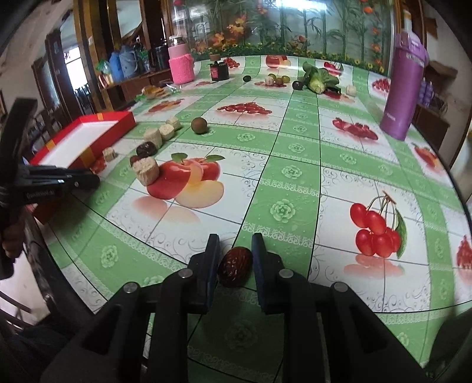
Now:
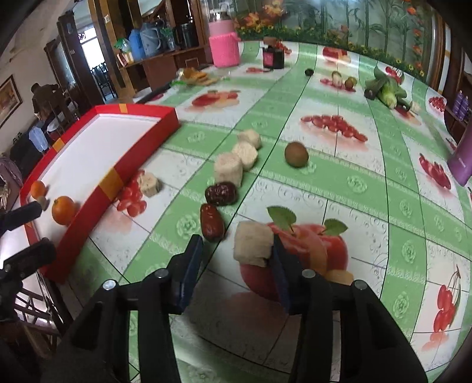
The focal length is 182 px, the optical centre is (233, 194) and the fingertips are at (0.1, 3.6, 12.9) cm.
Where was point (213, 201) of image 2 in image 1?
[139, 154]
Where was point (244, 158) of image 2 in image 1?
[164, 131]
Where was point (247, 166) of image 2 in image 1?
[165, 136]
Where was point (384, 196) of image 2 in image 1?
[271, 141]
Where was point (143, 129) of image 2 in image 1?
[108, 127]
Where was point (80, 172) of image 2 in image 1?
[67, 158]
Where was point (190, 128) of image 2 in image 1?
[142, 125]
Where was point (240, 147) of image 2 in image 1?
[163, 126]
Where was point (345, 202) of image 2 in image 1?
[229, 146]
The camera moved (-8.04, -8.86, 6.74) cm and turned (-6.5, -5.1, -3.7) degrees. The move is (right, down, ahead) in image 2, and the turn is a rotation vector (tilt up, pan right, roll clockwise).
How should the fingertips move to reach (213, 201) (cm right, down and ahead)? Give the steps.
Same point in image 1: (139, 154)
Lens distortion: too large to triangulate
Depth by eye ≈ 14.2 cm
Right of the camera = (x − centre x) × depth / focal length = (213 − 233) × 14.2 / 182 = -1.6 cm
Down from the camera = (y − centre y) × depth / focal length = (201 − 194) × 14.2 / 182 = 0.5 cm
Offset = (right, down, depth) − fingertips = (-1.6, 0.5, 14.2) − (0.1, 3.6, 12.9) = (-1.7, -3.1, 1.3) cm
Is that point where the fingertips would close? no
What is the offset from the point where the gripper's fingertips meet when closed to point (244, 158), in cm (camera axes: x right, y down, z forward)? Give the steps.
Same point in image 1: (164, 131)
Lens distortion: too large to triangulate
Depth by eye ≈ 16.4 cm
Right of the camera = (x − centre x) × depth / focal length = (244 − 233) × 16.4 / 182 = 1.0 cm
Down from the camera = (y − centre y) × depth / focal length = (158 − 194) × 16.4 / 182 = -3.2 cm
Offset = (right, down, depth) − fingertips = (1.0, -3.2, 16.4) − (0.1, 3.6, 12.9) = (0.9, -6.8, 3.5) cm
Is that point where the fingertips would close? no
